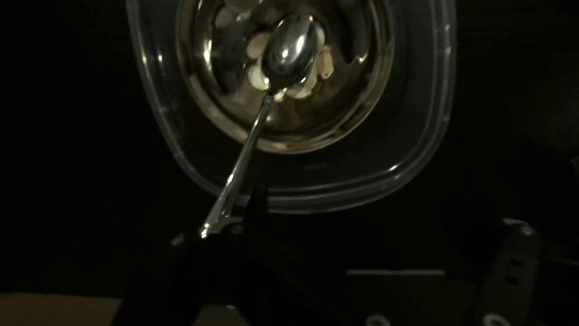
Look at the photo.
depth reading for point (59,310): 35.7 cm
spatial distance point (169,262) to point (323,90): 14.6 cm
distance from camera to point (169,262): 9.7 cm
